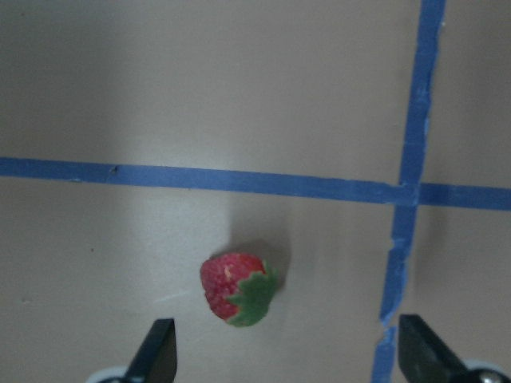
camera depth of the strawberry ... 16 cm
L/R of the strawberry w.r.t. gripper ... left
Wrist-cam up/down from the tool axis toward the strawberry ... up
